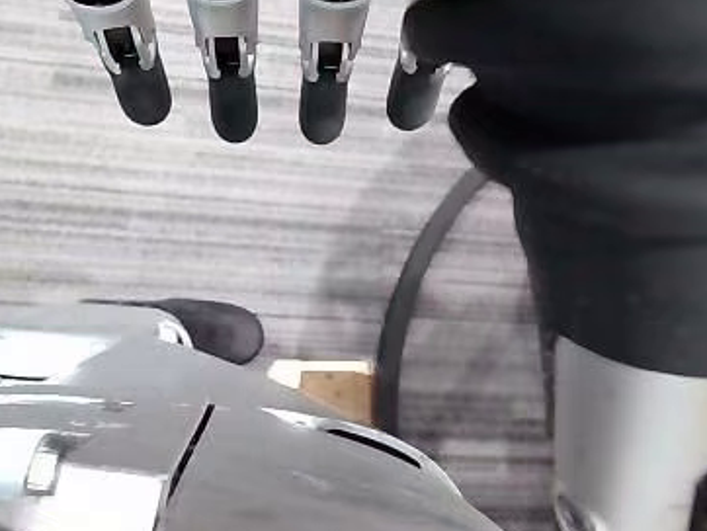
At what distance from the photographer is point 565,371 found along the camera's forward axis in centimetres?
7.7

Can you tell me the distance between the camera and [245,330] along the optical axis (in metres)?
0.494

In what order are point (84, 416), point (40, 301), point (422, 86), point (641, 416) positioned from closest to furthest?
point (641, 416)
point (84, 416)
point (422, 86)
point (40, 301)

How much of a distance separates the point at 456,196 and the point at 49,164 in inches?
14.78

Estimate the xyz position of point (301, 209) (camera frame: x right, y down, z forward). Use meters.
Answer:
(-0.049, -0.051, 0.542)

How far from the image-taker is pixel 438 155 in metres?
0.582

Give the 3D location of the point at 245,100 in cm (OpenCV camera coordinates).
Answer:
(-3.8, -5.7, 20.1)

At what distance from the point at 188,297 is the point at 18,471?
42.2cm

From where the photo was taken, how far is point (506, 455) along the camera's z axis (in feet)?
1.797

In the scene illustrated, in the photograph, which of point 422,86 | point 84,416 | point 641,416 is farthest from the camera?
point 422,86

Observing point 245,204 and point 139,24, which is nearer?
point 139,24

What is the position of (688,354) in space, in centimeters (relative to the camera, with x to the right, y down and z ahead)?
(3.5, 1.0, 6.6)

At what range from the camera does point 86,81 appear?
52.3 centimetres

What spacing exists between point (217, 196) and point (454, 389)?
0.278m

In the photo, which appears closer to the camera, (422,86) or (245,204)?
(422,86)

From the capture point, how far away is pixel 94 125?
0.516 metres

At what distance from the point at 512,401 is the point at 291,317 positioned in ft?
0.716

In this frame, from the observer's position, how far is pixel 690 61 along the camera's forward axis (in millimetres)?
50

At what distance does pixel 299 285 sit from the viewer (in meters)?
0.529

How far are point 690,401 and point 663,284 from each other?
1.8cm

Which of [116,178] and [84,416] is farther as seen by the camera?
[116,178]

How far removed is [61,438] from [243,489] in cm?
3.5

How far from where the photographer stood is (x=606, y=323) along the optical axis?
0.220ft
